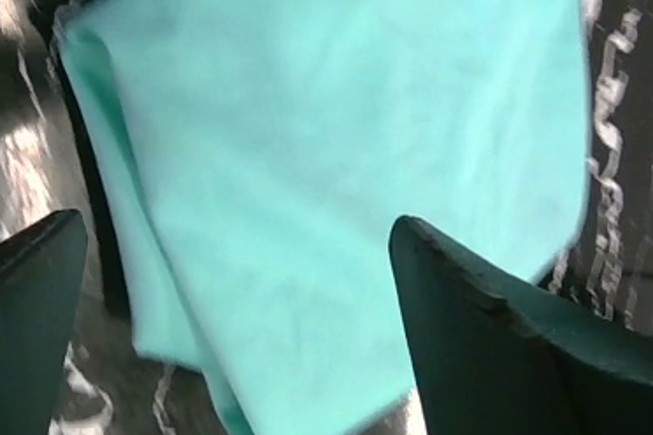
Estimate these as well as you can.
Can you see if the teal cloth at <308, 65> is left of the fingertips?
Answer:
no
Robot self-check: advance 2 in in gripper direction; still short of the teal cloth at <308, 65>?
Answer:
yes
